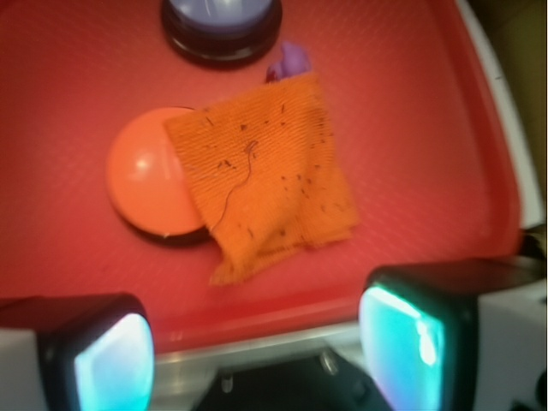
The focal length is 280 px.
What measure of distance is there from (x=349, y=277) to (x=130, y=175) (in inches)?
5.94

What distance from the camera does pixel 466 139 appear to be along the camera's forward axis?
0.215 m

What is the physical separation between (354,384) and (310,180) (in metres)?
0.120

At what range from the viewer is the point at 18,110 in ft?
0.601

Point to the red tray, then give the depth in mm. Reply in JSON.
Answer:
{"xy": [68, 85], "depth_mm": 189}

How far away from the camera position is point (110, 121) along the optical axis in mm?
189

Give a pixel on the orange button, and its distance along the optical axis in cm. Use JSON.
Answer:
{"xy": [145, 181], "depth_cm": 15.2}

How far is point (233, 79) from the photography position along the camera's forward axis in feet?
0.661

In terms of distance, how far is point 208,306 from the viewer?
0.586ft

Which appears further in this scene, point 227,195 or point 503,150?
point 503,150

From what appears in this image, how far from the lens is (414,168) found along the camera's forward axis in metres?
0.207

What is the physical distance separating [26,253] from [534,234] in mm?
387

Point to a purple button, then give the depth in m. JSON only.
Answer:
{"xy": [221, 20], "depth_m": 0.180}

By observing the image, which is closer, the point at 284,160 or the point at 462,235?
the point at 284,160

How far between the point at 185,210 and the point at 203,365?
98mm

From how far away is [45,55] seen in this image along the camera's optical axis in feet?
0.624

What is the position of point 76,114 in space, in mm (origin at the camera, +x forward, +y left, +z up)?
(187, 127, 66)

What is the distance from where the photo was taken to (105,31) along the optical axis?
197 millimetres

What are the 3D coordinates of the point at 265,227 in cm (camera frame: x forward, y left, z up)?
(14.4, -0.2, -0.9)

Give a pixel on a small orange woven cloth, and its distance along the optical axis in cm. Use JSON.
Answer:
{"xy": [265, 175], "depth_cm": 15.1}
